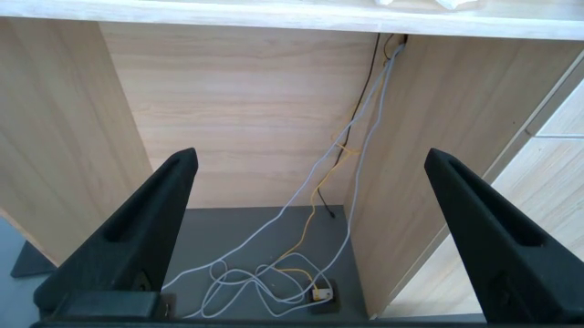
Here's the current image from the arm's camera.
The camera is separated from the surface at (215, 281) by 41.6 inches.
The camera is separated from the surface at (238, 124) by 37.8 inches.
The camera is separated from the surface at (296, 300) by 41.0 inches.
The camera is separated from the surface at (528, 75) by 16.5 inches.
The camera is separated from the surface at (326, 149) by 41.9 inches.
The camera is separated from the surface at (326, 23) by 10.7 inches.
